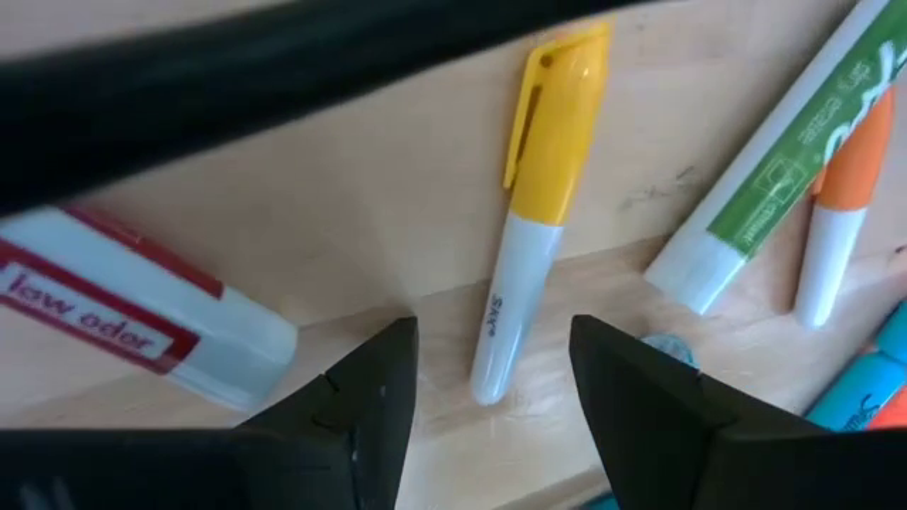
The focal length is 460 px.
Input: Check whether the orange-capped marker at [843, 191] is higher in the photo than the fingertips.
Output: Yes
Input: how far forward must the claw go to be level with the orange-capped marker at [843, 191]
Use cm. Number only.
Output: 3.3
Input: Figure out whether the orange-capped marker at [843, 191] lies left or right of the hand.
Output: right
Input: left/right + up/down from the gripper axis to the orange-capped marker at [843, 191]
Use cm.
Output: right by 10.1 and up by 2.9
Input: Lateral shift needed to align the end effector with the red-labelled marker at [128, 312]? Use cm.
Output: left by 6.3
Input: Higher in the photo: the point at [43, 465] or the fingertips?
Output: The fingertips
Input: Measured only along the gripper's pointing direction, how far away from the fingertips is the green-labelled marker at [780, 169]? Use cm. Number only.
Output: 0.9
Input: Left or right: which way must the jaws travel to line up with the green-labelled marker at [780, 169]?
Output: right
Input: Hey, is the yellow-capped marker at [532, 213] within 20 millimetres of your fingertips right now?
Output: No
